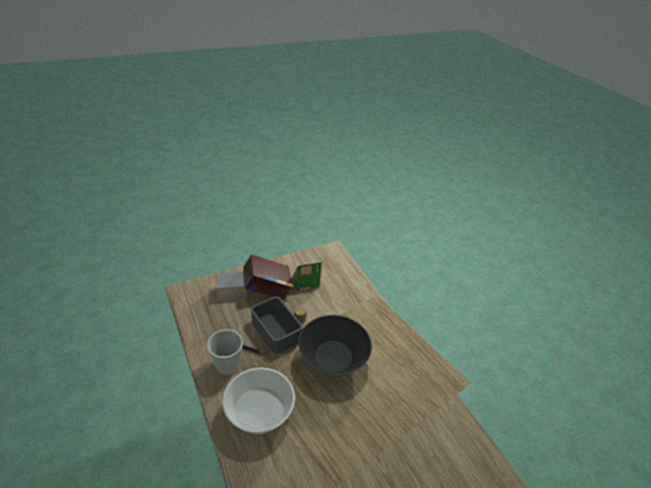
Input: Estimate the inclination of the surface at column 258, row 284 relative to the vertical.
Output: 0°
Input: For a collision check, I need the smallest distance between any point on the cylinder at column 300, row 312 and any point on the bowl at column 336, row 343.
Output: 4.7 centimetres
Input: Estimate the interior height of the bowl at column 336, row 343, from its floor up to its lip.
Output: 4.7 centimetres
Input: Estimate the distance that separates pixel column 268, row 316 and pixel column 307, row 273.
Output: 14.7 centimetres
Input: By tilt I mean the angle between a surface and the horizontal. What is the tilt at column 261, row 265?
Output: 28°
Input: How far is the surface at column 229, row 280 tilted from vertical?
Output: 90°
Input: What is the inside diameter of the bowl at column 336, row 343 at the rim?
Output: 15.8 centimetres
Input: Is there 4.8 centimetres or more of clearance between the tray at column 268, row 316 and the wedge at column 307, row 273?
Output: yes
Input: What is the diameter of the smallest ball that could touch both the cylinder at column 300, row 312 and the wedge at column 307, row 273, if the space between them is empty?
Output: 8.1 centimetres
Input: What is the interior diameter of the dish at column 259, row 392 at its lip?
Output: 13.3 centimetres
